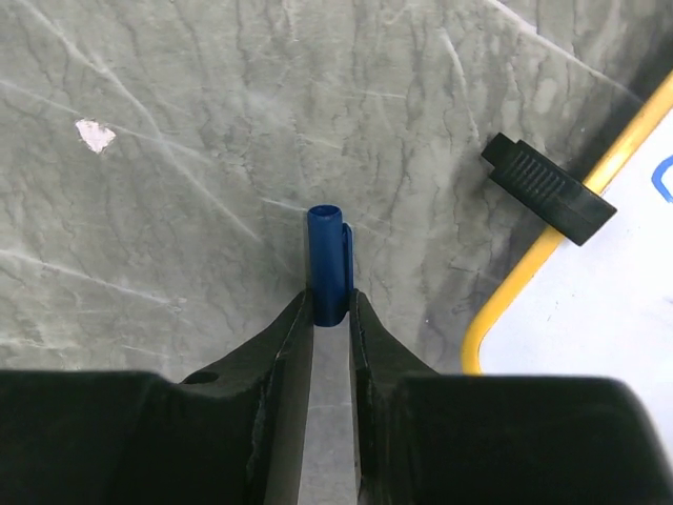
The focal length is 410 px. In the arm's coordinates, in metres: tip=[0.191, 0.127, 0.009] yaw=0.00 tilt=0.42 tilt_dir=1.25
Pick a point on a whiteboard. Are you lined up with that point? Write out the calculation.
Whiteboard: pixel (592, 315)
Where the gripper would land: (329, 301)
Gap right in the image ≈ 0.073 m
Gap up in the image ≈ 0.013 m, ignoring height (the point only appears below the landing spot because of the viewpoint)
Image right, in the arm's axes = (cos(yaw), sin(yaw)) = (cos(0.00), sin(0.00)) = (1.000, 0.000)
Image up, in the arm's axes = (-sin(yaw), cos(yaw)) = (0.000, 1.000)
Move = gap right × image right + gap up × image up = 0.073 × (1.000, 0.000) + 0.013 × (0.000, 1.000) = (0.073, 0.013) m
Target = tip + move = (0.191, 0.127) + (0.073, 0.013) = (0.264, 0.140) m
Length of the move = √(0.073² + 0.013²) = 0.074 m
Lined up (within 0.02 m)? 0.074 ≥ 0.02, so no
